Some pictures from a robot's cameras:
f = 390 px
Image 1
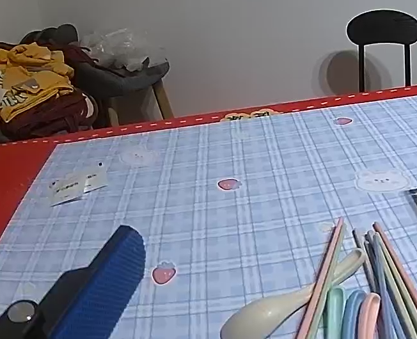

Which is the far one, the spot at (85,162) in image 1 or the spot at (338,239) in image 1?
The spot at (85,162) in image 1.
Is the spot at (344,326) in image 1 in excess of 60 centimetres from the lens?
Nope.
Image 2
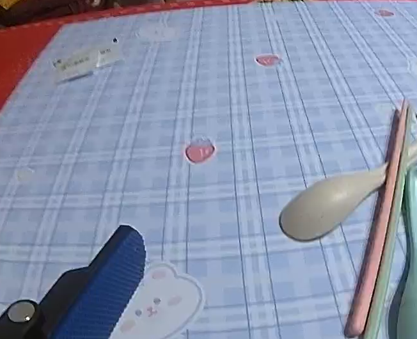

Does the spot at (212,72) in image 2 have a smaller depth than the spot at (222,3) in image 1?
Yep.
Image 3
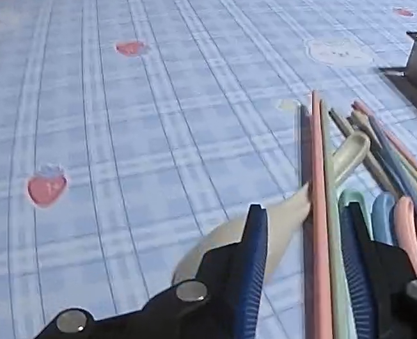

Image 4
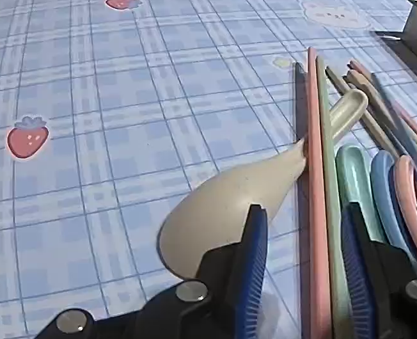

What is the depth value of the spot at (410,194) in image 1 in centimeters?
41 centimetres.
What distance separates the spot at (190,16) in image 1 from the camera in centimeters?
129 centimetres.
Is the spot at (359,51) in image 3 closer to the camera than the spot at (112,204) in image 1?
Yep.
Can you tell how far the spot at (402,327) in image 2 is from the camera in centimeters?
18 centimetres.
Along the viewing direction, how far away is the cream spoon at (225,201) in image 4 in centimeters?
16 centimetres.
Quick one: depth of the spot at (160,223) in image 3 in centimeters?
20 centimetres.
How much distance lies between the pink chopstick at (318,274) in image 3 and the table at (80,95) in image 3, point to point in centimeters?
21 centimetres.
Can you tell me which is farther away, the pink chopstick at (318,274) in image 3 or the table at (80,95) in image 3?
The table.
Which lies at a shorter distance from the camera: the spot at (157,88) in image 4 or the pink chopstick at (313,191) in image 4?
The pink chopstick at (313,191) in image 4.
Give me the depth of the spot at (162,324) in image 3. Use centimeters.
8 centimetres.
